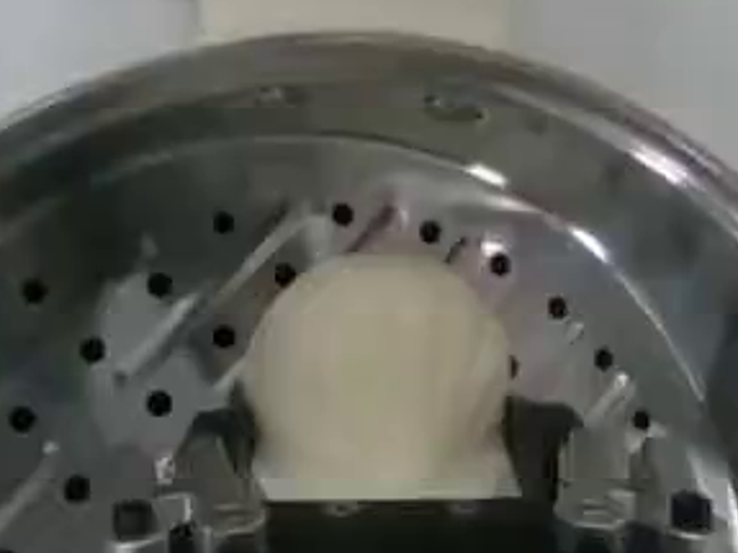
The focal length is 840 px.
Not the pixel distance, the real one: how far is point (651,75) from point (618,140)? Best guess: 28.5 centimetres.
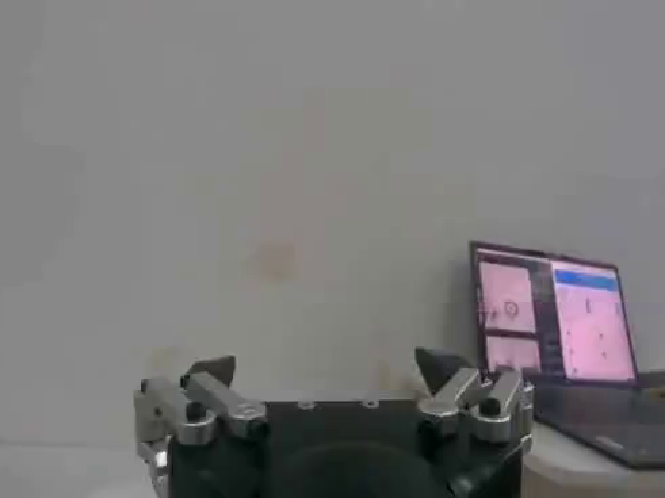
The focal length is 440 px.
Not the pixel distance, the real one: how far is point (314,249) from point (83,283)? Best guess: 35.8 centimetres.
